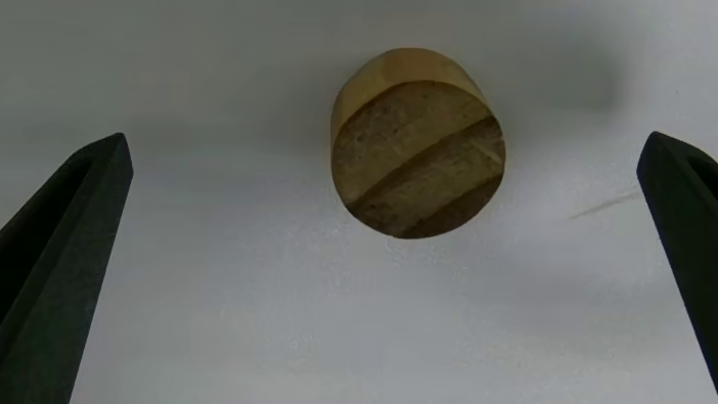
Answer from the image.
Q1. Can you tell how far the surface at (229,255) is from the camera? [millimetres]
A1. Around 153 mm

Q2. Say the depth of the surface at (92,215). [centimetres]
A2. Around 9.8 cm

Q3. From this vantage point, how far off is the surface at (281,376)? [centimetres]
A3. Around 17.0 cm

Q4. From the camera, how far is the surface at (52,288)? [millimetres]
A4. Around 83 mm

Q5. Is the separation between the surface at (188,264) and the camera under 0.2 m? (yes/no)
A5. Yes

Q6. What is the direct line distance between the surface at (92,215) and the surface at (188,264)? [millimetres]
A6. Around 57 mm

